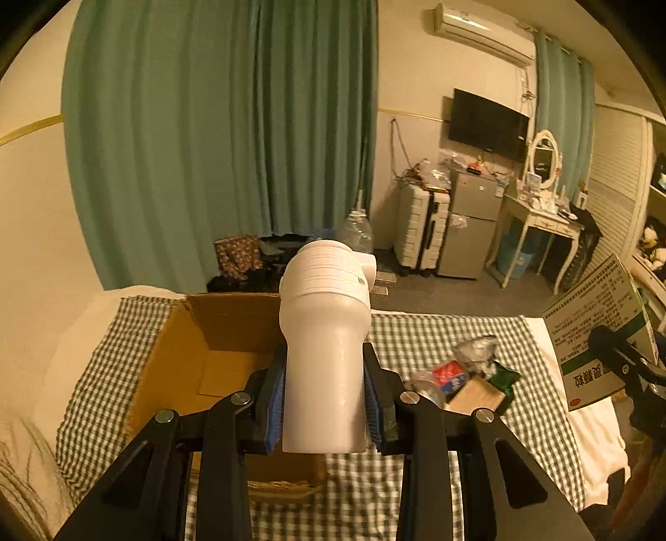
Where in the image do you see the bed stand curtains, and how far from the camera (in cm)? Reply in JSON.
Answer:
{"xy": [217, 137], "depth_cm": 125.7}

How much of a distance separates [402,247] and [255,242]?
105.7 cm

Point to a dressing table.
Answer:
(541, 221)

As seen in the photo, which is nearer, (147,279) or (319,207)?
(147,279)

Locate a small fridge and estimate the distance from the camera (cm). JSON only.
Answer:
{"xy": [470, 225], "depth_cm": 151.2}

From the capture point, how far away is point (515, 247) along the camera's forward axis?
160.0cm

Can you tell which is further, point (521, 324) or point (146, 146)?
point (146, 146)

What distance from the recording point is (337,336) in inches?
3.96

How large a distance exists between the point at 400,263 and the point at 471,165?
930mm

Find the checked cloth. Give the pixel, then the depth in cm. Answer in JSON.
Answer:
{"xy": [374, 485], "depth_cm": 28.8}

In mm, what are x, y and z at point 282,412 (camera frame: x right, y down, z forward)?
(-15, 48, 88)

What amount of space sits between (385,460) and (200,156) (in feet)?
4.90

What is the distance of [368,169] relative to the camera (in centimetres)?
182.0

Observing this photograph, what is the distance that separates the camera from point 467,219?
58.82 inches

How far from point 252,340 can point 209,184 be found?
1.25 metres

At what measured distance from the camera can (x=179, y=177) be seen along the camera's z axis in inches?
38.31

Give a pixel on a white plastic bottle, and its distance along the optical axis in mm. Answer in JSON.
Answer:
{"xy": [325, 350], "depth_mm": 96}

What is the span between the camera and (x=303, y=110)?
64.06 inches

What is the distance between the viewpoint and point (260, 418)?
7.0 cm

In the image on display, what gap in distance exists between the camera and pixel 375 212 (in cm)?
199.2

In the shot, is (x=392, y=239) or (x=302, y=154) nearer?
(x=302, y=154)

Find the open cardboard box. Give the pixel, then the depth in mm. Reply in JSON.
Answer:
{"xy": [175, 375], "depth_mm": 354}

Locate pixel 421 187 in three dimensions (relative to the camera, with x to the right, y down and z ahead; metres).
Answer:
(0.639, -0.633, 1.492)
